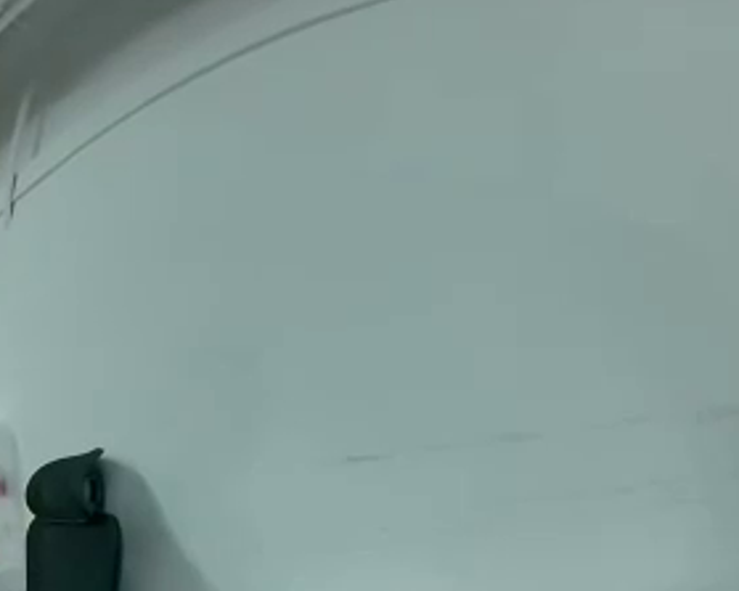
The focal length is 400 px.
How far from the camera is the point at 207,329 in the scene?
0.819m

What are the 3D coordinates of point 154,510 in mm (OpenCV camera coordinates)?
(-487, 449, 723)

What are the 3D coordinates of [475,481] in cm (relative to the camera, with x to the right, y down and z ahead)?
(17.9, 29.3, 58.9)

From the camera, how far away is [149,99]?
1.158m

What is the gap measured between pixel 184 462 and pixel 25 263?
39.08 inches

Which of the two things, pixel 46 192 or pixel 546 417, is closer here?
pixel 546 417

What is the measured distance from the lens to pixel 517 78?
0.824 metres

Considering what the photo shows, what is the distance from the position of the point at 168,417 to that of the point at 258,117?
0.734 m

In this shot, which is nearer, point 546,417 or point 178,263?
point 546,417

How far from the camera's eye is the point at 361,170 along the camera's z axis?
33.02 inches

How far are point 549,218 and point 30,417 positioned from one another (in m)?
1.414

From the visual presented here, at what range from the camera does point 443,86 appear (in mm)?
861

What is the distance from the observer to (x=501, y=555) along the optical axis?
1.754 feet

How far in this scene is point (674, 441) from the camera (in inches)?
20.85

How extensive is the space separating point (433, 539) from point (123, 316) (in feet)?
2.881

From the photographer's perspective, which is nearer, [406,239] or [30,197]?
[406,239]

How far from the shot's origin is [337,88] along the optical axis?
93.6 centimetres

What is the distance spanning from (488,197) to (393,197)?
176 mm

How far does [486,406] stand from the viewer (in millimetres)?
627

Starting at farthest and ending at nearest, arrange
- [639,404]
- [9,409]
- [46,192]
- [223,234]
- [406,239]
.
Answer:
[46,192] > [9,409] > [223,234] > [406,239] > [639,404]

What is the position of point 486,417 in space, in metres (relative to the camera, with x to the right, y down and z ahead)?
(0.194, 0.191, 0.621)

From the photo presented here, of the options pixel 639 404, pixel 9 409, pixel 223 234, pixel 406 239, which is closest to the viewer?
pixel 639 404

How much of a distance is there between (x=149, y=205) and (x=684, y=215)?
1.169m
